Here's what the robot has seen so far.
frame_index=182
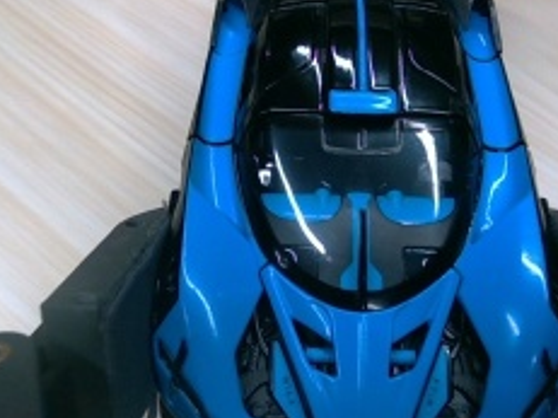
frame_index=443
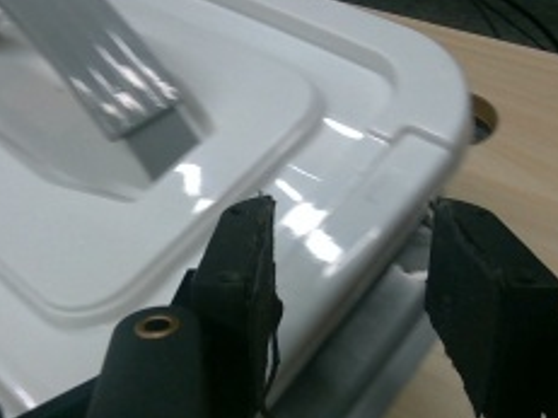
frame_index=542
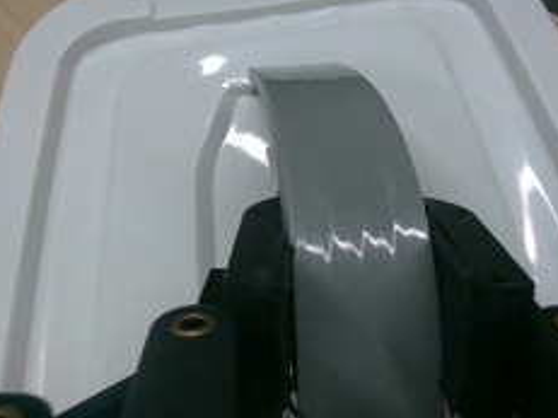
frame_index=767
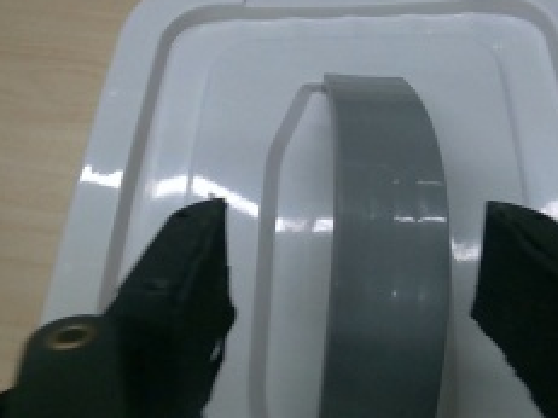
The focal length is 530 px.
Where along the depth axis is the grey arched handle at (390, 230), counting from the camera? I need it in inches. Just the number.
4.2
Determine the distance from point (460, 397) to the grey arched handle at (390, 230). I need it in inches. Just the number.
2.3
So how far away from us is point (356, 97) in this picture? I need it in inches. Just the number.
5.3
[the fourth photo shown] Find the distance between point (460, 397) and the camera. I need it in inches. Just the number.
5.3
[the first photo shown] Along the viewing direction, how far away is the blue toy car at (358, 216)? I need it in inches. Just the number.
3.0
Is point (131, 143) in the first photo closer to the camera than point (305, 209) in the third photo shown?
No
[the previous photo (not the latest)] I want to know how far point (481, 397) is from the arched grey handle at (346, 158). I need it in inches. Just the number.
1.8
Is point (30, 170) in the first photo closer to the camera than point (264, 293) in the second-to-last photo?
No
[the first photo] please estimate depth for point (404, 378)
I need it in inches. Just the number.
2.7
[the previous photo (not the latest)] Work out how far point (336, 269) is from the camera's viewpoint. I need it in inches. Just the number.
3.3
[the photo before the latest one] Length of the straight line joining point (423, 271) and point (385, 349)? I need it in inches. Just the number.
0.6
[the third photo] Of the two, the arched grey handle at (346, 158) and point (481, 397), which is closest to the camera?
point (481, 397)
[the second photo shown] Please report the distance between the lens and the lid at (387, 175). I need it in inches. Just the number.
5.2
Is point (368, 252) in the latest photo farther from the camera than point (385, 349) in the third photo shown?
Yes
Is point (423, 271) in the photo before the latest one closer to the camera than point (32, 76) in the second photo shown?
Yes
